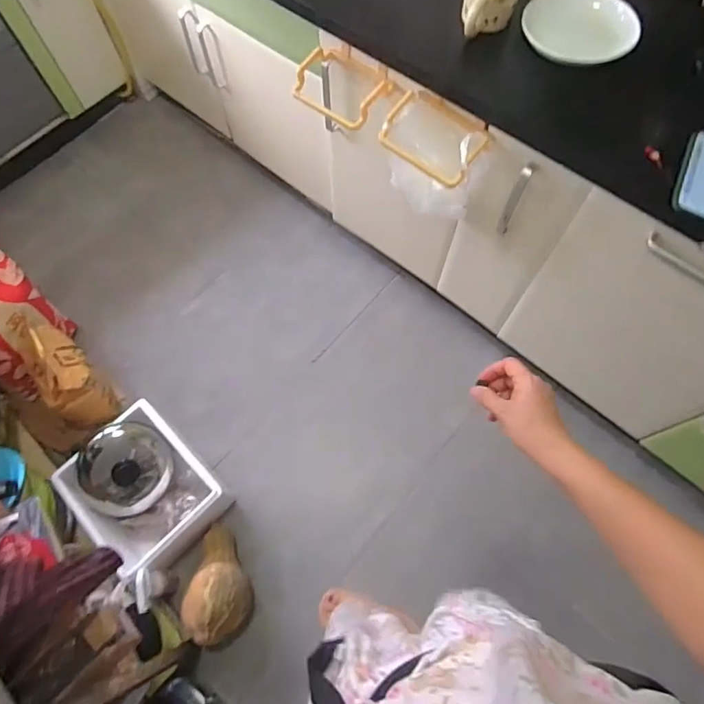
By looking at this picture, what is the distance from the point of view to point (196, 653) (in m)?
1.183

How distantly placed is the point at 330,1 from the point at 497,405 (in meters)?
0.896

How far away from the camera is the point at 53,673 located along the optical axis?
732 mm

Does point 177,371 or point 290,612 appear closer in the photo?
point 290,612

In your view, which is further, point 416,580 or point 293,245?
point 293,245

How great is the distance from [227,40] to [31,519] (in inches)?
49.89

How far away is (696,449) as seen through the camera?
3.926 ft

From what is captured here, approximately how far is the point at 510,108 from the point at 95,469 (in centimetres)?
125.7

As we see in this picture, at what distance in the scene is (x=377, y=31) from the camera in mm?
972

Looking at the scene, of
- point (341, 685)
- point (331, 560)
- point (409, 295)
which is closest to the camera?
point (341, 685)

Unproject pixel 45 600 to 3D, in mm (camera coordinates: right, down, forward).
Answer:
(-477, 386, 761)

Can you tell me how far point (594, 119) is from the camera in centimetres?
92.8

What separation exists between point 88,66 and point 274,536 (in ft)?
5.475

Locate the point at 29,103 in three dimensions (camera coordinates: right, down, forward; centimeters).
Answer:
(-107.2, -82.6, 153.5)

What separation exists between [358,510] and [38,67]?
1702 mm

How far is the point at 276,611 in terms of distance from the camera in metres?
1.266

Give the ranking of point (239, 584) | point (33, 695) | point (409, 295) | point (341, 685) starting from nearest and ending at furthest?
1. point (341, 685)
2. point (33, 695)
3. point (239, 584)
4. point (409, 295)

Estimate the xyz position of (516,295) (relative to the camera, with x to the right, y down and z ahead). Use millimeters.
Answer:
(394, -139, 1208)

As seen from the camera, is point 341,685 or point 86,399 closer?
point 341,685

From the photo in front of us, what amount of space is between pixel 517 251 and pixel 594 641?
0.959 m

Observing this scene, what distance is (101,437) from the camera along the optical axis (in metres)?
1.228

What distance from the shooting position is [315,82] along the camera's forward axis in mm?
1048

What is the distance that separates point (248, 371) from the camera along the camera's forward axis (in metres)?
1.463
